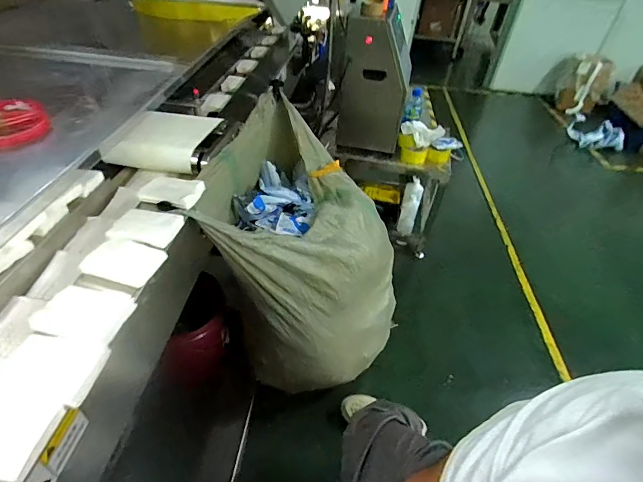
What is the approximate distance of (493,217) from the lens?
88.61 inches

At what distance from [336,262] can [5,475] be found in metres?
0.707

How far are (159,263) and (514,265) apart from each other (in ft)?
6.241

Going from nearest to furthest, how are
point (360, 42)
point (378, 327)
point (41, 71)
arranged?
point (41, 71), point (378, 327), point (360, 42)

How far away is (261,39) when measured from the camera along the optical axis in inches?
67.78

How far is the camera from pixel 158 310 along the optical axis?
1.220 metres

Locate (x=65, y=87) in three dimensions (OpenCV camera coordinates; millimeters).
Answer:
(-539, -323, 781)

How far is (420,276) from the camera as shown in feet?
6.505

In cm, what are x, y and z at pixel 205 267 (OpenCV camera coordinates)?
(-39.5, 9.1, 129.0)

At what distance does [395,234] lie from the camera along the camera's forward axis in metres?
2.063

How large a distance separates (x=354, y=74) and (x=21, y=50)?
3.735 feet

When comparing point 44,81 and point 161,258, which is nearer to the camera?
point 161,258

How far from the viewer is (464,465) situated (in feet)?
1.104

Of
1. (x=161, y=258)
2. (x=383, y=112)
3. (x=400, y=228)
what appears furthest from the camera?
(x=400, y=228)

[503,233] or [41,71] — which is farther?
[503,233]

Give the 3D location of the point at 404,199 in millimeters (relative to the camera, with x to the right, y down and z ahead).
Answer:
(456, -225, 2160)

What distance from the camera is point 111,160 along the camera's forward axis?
0.786 metres

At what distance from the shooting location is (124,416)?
44.23 inches

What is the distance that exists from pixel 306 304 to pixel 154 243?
18.20 inches

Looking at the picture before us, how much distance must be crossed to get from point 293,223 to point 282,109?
0.462 meters

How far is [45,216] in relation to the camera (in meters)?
0.607

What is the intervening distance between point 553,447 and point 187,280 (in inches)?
46.65

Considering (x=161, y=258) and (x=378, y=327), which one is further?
(x=378, y=327)
